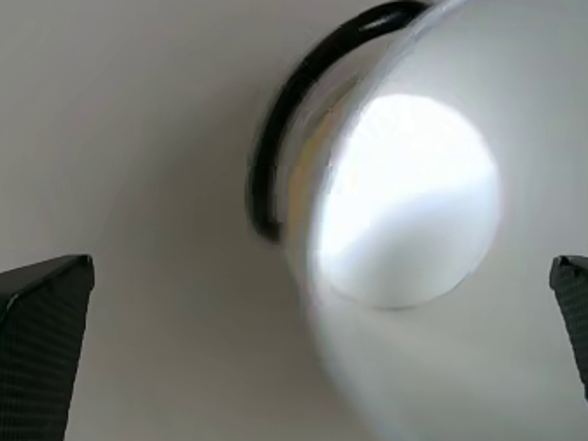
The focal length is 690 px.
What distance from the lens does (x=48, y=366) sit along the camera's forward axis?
0.081 meters

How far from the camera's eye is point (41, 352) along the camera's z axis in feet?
0.258

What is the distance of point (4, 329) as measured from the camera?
68mm

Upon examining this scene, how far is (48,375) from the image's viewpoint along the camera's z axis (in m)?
0.081

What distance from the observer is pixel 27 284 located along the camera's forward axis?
0.077 meters
